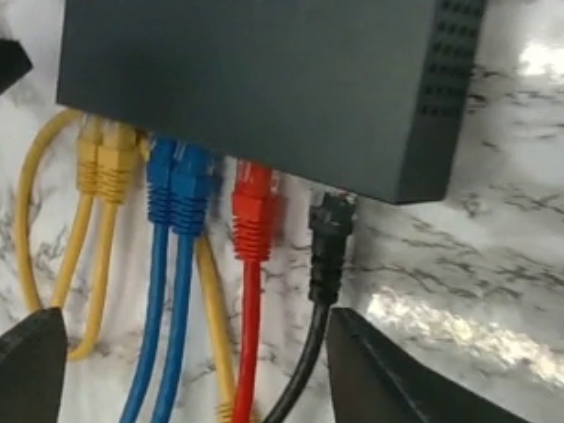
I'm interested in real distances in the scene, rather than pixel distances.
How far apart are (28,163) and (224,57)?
160 millimetres

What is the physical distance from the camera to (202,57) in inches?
8.68

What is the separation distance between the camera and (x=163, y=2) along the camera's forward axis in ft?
0.757

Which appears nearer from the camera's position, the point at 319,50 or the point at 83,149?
the point at 319,50

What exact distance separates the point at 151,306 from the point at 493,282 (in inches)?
4.99

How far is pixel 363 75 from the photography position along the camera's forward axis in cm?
18.3

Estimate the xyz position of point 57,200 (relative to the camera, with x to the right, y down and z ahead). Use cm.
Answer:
(-10.5, -0.5, 33.0)

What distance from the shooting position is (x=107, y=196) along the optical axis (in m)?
0.272

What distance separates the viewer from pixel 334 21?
18.7 cm

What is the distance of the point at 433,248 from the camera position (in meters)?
0.202

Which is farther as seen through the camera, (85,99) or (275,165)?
(85,99)

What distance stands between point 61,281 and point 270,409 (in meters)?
0.113

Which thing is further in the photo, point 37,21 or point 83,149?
point 37,21

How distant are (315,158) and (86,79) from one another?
0.363ft

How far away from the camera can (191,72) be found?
0.736 ft

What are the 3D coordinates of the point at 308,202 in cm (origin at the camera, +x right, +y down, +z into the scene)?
(0.8, -0.3, 22.9)

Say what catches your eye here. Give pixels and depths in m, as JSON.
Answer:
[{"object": "black plug", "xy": [330, 238], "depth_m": 0.205}, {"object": "red plug", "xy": [251, 209], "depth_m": 0.223}]

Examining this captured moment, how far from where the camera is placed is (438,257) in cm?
20.0
